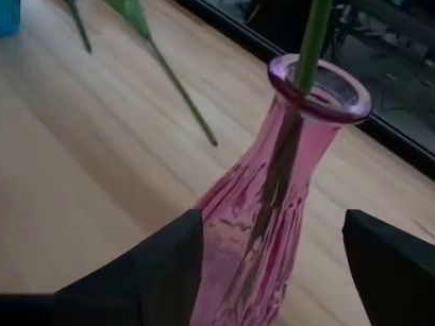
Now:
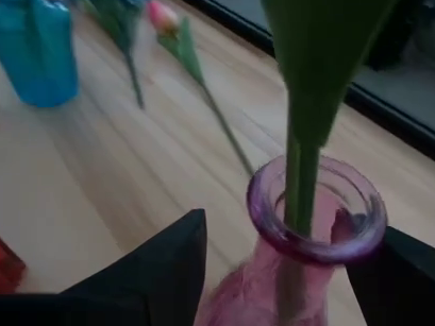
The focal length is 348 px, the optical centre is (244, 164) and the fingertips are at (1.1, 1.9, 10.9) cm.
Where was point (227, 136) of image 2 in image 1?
[173, 83]
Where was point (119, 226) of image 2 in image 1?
[81, 152]
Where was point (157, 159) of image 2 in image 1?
[110, 96]
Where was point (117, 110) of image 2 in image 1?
[64, 50]
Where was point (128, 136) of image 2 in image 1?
[78, 74]
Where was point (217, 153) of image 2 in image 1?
[163, 95]
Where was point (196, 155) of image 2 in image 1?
[146, 96]
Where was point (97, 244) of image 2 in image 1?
[57, 162]
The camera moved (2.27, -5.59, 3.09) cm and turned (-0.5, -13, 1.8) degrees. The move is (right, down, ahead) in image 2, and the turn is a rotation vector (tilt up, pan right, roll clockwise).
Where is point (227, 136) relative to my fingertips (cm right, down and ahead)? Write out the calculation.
Match in image 1: (173, 83)
Lens distortion: small
With the camera's turn undone = (173, 83) rotated by (0.5, 13, -1.8) degrees = (250, 82)
Shift in y = 82 − 136 = -54 px
Pixels from centre = 82 − 164 = -82 px
Depth = (focal length × move down − pixels from centre × move ahead) ÷ shift = (348 × (-5.59) − (-82) × 3.09) ÷ (-54) = (-1945.32 − (-253.38)) ÷ (-54) = -1691.94 ÷ (-54) = 31.3 cm
Right of the camera = (x − centre x) × depth ÷ focal length = (227 − 244) × 31.3 ÷ 348 = -1.5 cm
Down from the camera = (y − centre y) × depth ÷ focal length = (136 − 164) × 31.3 ÷ 348 = -2.5 cm
Offset = (right, down, depth) − fingertips = (-1.5, -2.5, 31.3) − (1.1, 1.9, 10.9) = (-2.6, -4.4, 20.4) cm
If I closed now, would that point be between the fingertips? no
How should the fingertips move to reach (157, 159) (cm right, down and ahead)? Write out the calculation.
Match in image 1: (110, 96)
Lens distortion: small
With the camera's turn undone = (110, 96) rotated by (0.5, 13, -1.8) degrees = (193, 100)
Shift in y = 100 − 159 = -59 px
Pixels from centre = 100 − 164 = -64 px
Depth = (focal length × move down − pixels from centre × move ahead) ÷ shift = (348 × (-5.59) − (-64) × 3.09) ÷ (-59) = (-1945.32 − (-197.76)) ÷ (-59) = -1747.56 ÷ (-59) = 29.6 cm
Right of the camera = (x − centre x) × depth ÷ focal length = (157 − 244) × 29.6 ÷ 348 = -7.4 cm
Down from the camera = (y − centre y) × depth ÷ focal length = (159 − 164) × 29.6 ÷ 348 = -0.4 cm
Offset = (right, down, depth) − fingertips = (-7.4, -0.4, 29.6) − (1.1, 1.9, 10.9) = (-8.5, -2.3, 18.7) cm
If I closed now, would that point be between the fingertips? no
